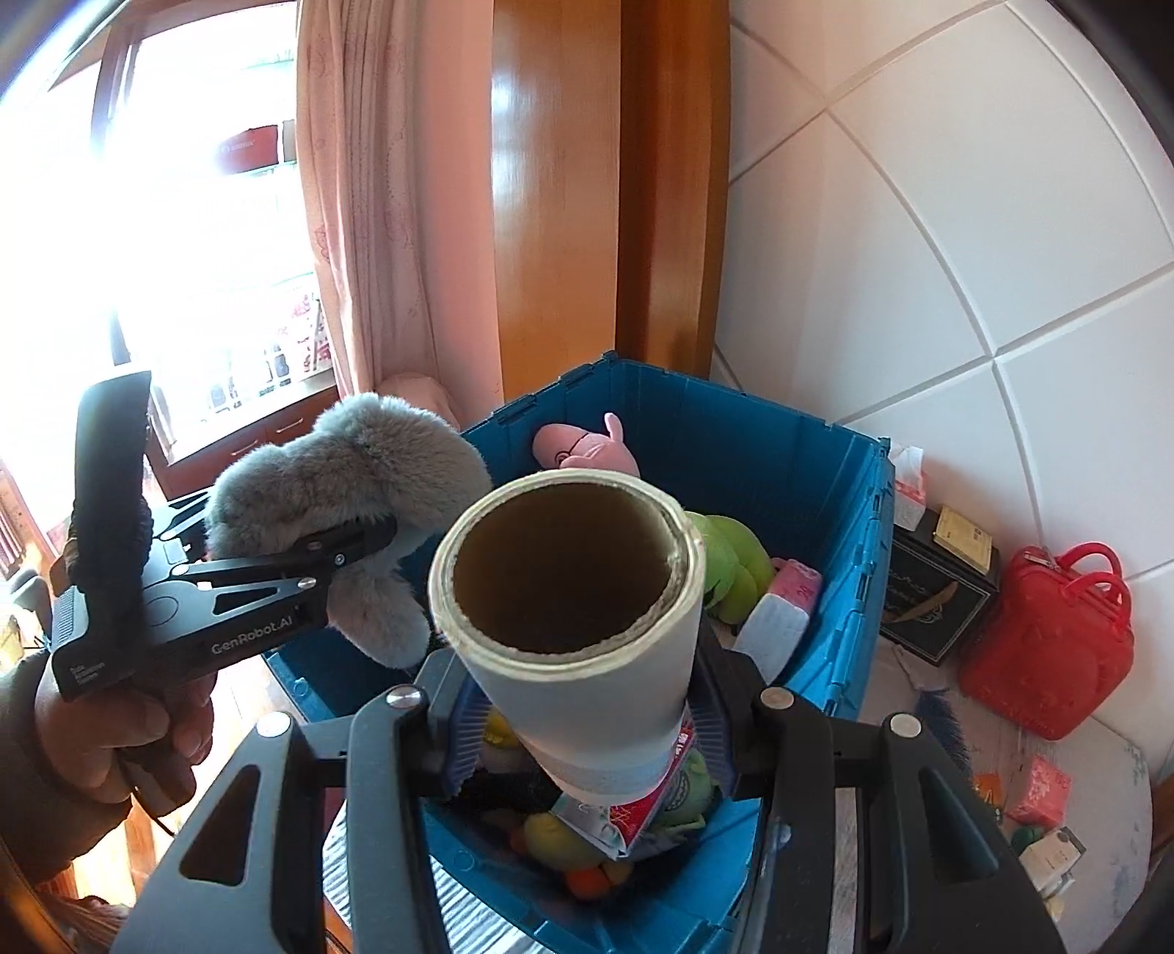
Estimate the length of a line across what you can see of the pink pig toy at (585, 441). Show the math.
Physical size ≈ 10.5 cm
Edges: (532, 437), (625, 445)
Apparent size = √((625 − 532)² + (445 − 437)²) = 93 px
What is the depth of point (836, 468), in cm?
51.6
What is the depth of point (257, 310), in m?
1.152
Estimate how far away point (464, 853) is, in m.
0.163
